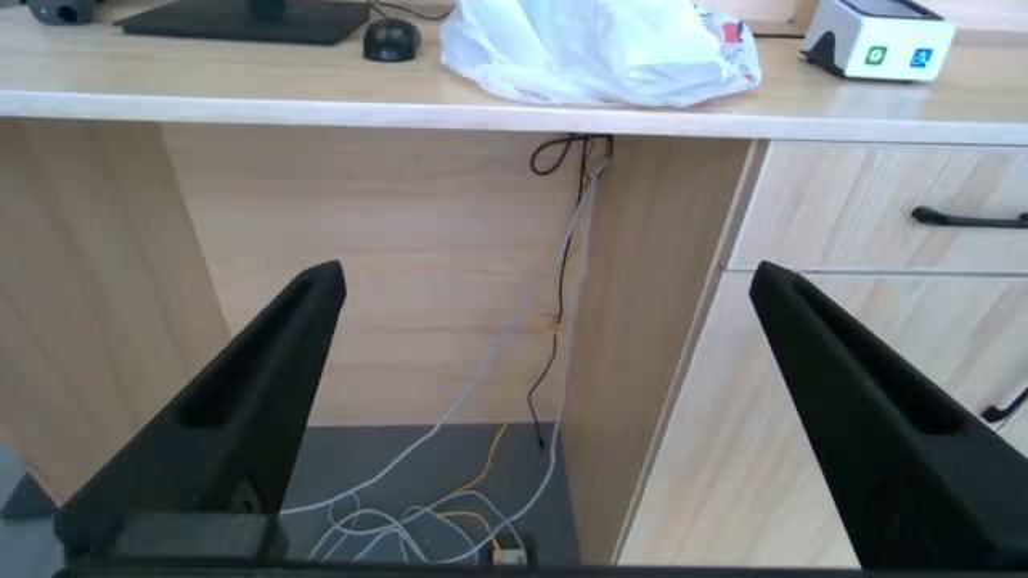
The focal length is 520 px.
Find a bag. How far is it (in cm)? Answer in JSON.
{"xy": [603, 47], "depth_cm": 34.8}
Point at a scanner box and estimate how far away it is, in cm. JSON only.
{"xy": [877, 32], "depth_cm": 49.9}
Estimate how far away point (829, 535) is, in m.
0.84
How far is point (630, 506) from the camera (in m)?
0.77
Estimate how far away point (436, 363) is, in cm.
112.6
